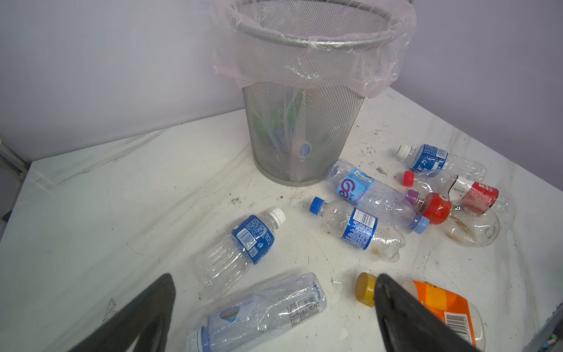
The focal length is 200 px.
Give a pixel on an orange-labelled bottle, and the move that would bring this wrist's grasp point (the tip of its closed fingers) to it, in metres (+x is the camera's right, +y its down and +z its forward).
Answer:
[441,307], offset (0.237, 0.128, 0.188)

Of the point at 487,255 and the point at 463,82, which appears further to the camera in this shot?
the point at 463,82

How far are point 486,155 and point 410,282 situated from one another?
0.477 metres

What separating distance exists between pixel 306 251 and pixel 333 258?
0.049 meters

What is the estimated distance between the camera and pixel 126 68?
47.3cm

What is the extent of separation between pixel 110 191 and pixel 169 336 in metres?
0.313

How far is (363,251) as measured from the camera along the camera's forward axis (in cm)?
36.1

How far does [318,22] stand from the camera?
415mm

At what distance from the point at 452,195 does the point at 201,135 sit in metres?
0.606

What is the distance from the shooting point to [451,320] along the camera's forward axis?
26.8cm

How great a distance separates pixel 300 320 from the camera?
0.257 meters

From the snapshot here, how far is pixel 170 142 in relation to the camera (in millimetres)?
534

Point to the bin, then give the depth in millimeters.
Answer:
(304,122), 319 millimeters

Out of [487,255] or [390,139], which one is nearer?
[487,255]

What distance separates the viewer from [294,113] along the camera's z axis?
0.309 meters

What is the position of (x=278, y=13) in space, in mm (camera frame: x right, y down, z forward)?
(4, -299, 396)

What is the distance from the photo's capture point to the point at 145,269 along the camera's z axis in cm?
33.2

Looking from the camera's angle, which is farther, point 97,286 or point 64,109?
point 64,109

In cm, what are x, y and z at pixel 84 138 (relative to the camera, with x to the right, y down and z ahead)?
(-51.2, -8.7, 52.8)

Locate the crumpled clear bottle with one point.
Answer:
(264,307)

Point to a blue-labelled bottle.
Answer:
[246,240]
